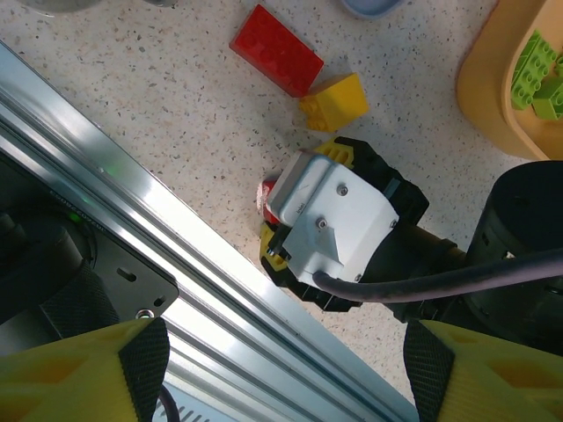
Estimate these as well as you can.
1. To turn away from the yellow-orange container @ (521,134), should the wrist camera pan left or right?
Left.
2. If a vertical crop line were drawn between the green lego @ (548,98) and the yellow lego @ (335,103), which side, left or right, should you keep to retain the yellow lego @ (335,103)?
Left.
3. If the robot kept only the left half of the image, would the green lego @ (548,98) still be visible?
No.
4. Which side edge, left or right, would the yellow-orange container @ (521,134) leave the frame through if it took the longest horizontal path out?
Left.
